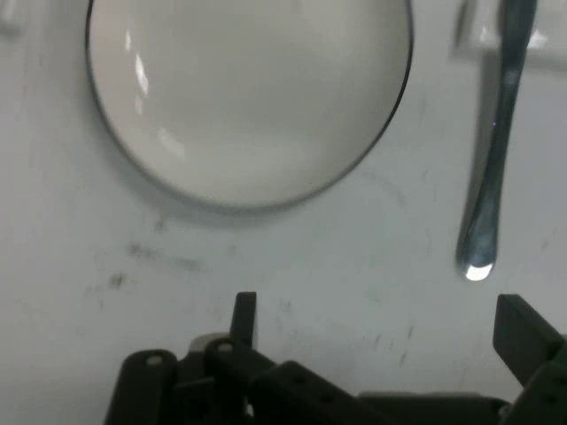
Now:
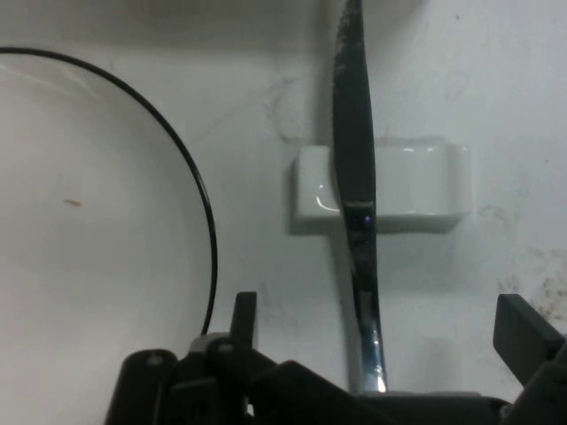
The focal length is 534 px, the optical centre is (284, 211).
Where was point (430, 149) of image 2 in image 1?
out of view
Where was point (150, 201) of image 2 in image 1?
[351, 16]
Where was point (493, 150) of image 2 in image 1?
out of view
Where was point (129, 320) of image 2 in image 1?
[324, 102]
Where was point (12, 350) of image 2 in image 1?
[240, 109]
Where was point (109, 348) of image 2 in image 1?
[308, 119]
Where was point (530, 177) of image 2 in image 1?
out of view
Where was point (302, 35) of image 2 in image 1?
out of view
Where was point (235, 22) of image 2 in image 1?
out of view
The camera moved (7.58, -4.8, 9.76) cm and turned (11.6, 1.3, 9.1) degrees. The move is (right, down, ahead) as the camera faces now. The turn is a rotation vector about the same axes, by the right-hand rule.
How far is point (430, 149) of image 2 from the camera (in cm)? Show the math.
In image 1: out of view, so can't triangulate
Depth by eye: about 21.9 cm
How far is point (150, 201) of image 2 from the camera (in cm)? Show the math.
In image 1: (351, 16)
Lens distortion: small
Without the rotation = (351, 16) rotated by (-11.6, -1.3, -9.1) degrees = (314, 125)
Disparity in x = 314 - 150 = 164 px
Pixels from centre = 314 - 284 = 30 px
Depth = (focal length * move right - pixels from centre * move ahead) / disparity = (534 * 7.58 - 30 * 9.76) / 164 = (4047.72 - 292.8) / 164 = 3754.92 / 164 = 22.9 cm
